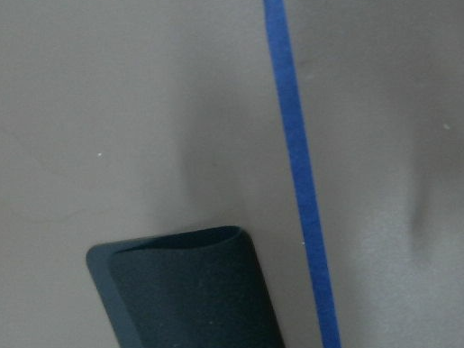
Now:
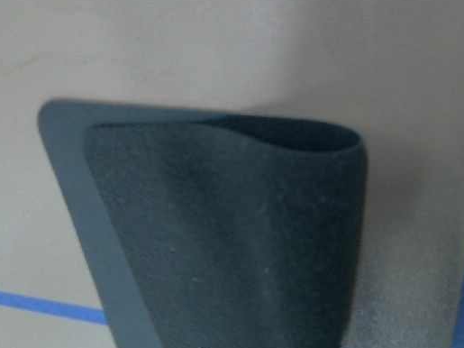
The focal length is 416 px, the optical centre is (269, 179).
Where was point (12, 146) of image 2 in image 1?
[58, 264]
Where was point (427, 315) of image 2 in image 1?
[305, 337]
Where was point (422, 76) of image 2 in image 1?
[263, 204]
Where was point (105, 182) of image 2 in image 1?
[114, 279]
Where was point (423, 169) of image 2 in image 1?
[277, 248]
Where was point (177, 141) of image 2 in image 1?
[153, 249]
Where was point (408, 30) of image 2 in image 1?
[252, 185]
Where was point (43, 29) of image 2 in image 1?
[82, 199]
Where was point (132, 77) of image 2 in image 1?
[129, 218]
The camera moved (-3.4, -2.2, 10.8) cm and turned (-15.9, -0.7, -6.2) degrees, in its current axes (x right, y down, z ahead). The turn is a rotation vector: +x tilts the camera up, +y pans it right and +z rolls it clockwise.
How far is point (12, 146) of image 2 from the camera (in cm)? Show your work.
Match in image 1: (58, 264)
Lens distortion: small
Without the rotation = (58, 264) rotated by (15.9, 0.7, 6.2) degrees = (65, 125)
Shift in x = 65 - 12 = 53 px
Pixels from centre = 65 - 269 = -204 px
Depth = (focal length * move right - pixels from centre * move ahead) / shift = (416 * (-3.4) - (-204) * 10.8) / 53 = (-1414.4 - (-2203.2)) / 53 = 788.8 / 53 = 14.9 cm
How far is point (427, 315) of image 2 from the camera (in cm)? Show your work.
Match in image 1: (305, 337)
Lens distortion: small
Without the rotation = (305, 337) rotated by (15.9, 0.7, 6.2) degrees = (298, 218)
Shift in x = 298 - 427 = -129 px
Pixels from centre = 298 - 269 = 29 px
Depth = (focal length * move right - pixels from centre * move ahead) / shift = (416 * (-3.4) - 29 * 10.8) / (-129) = (-1414.4 - 313.2) / (-129) = -1727.6 / (-129) = 13.4 cm
